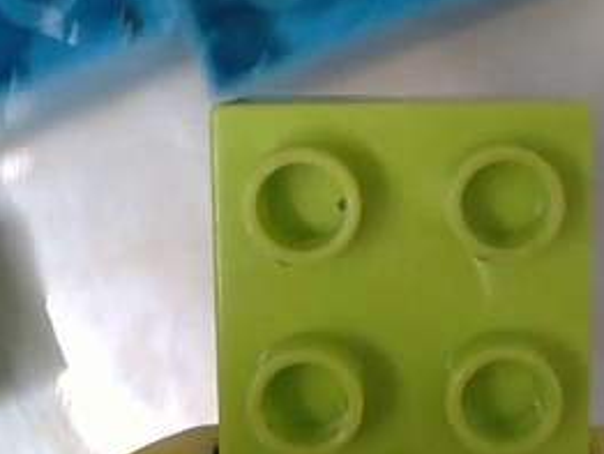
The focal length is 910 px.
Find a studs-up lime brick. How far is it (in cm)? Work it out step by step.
Pixel: (406, 243)
Edge pixels: (222, 391), (589, 391)
Size in pixels = 589 - 222 = 367 px
Real size ~ 3.0 cm
Depth = focal length * real size / size in pixels = 910 * 3.0 / 367 = 7.4 cm
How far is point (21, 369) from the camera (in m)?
0.143
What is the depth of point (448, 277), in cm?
7.3
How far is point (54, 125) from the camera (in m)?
0.145
